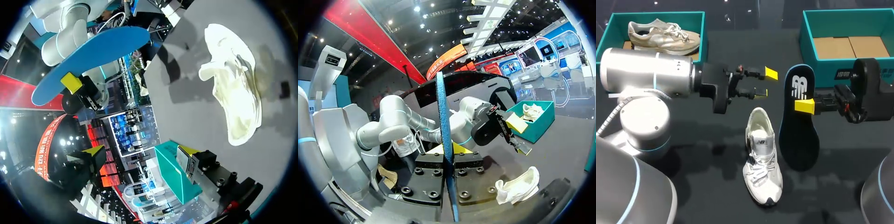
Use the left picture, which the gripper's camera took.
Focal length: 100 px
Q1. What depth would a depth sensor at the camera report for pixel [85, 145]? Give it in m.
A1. 5.41 metres.

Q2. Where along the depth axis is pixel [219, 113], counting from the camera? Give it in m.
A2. 0.26 metres.

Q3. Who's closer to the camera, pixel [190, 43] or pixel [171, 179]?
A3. Pixel [190, 43].

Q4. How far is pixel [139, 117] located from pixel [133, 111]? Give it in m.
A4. 0.55 metres.

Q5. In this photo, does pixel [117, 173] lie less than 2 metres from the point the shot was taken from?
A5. No.

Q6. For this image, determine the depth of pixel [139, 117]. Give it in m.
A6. 5.82 metres.

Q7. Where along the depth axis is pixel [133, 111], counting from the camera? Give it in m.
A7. 6.09 metres.

